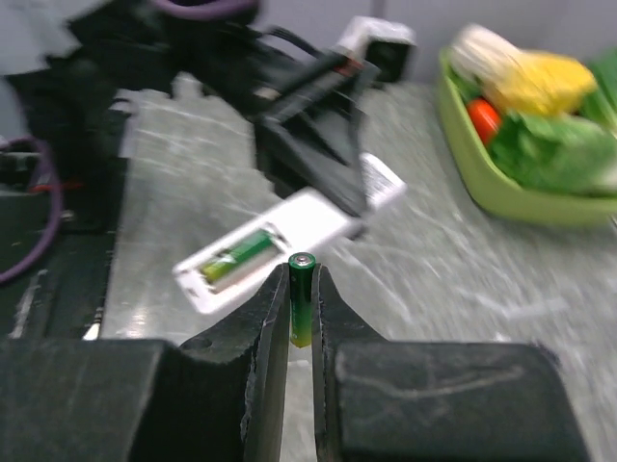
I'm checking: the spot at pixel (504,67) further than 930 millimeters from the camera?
nope
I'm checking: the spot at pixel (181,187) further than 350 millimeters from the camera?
yep
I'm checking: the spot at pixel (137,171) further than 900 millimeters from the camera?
nope
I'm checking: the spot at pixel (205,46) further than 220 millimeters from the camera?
yep
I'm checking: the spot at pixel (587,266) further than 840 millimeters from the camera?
nope
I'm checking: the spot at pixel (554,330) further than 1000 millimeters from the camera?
nope
